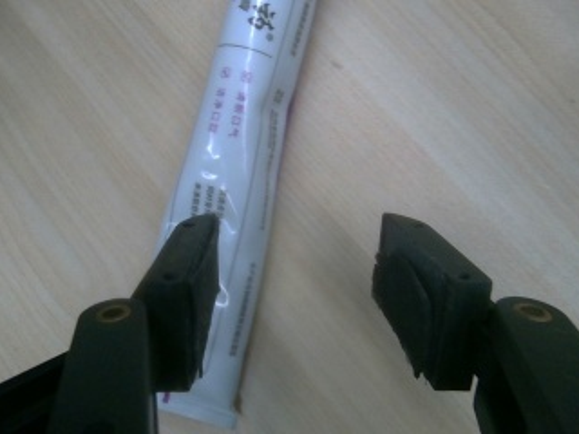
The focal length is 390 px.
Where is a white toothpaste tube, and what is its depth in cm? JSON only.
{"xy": [228, 178], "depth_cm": 12.1}
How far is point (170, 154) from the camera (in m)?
0.15
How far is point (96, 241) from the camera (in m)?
0.15
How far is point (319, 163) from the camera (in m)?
0.14
